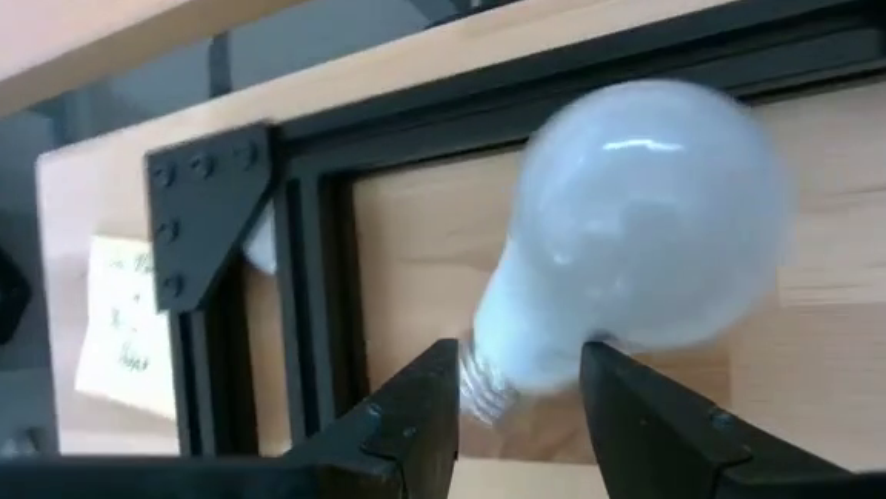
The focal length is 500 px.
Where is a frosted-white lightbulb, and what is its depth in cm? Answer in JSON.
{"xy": [639, 227], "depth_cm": 9.7}
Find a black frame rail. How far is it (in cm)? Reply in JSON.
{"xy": [309, 273], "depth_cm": 15.7}
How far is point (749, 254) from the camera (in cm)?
9.8
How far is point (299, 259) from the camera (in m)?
0.161
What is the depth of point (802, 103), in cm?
11.6
